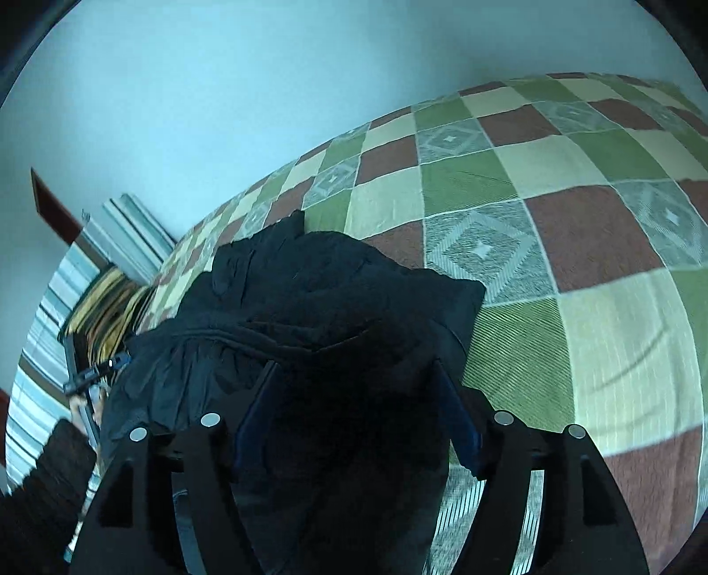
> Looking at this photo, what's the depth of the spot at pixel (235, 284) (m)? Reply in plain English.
In camera coordinates, the spot at pixel (235, 284) has a depth of 0.339 m.
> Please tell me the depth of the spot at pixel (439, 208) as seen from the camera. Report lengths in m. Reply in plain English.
In camera coordinates, the spot at pixel (439, 208) has a depth of 0.253 m.
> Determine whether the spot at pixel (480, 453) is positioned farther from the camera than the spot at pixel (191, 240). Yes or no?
no
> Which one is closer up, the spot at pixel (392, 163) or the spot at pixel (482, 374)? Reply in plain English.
Out of the spot at pixel (392, 163) and the spot at pixel (482, 374), closest to the camera is the spot at pixel (482, 374).
